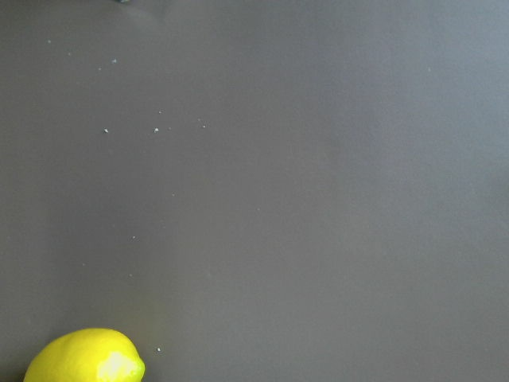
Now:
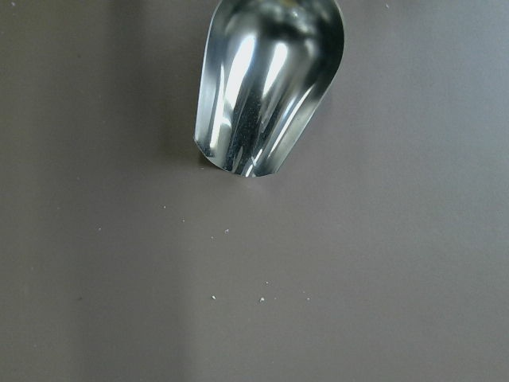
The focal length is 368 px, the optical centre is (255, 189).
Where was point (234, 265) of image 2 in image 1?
[124, 96]
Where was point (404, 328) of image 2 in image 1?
[307, 152]
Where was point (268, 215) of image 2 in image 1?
[155, 42]
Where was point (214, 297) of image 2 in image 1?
[106, 130]
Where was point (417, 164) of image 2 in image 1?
out of view
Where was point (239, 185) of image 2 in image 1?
[124, 13]
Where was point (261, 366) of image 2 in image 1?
[161, 199]
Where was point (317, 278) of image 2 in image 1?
[212, 104]
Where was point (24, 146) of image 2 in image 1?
out of view
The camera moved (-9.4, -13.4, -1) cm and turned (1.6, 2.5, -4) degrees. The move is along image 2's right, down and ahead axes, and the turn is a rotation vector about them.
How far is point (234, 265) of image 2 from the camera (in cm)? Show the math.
Match in image 1: (124, 96)
Lens distortion: small
Without the rotation = (124, 96) rotated by (-1.6, -2.5, 4) degrees = (113, 96)
Disparity in y = 96 - 265 = -169 px
Pixels from centre = 96 - 189 = -93 px
Depth = (focal length * move down - pixels from centre * move ahead) / disparity = (368 * (-13.4) - (-93) * (-1)) / (-169) = (-4931.2 - 93) / (-169) = -5024.2 / (-169) = 29.7 cm
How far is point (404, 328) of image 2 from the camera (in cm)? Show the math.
Match in image 1: (307, 152)
Lens distortion: small
Without the rotation = (307, 152) rotated by (-1.6, -2.5, 4) degrees = (293, 166)
Disparity in y = 166 - 328 = -162 px
Pixels from centre = 166 - 189 = -23 px
Depth = (focal length * move down - pixels from centre * move ahead) / disparity = (368 * (-13.4) - (-23) * (-1)) / (-162) = (-4931.2 - 23) / (-162) = -4954.2 / (-162) = 30.6 cm
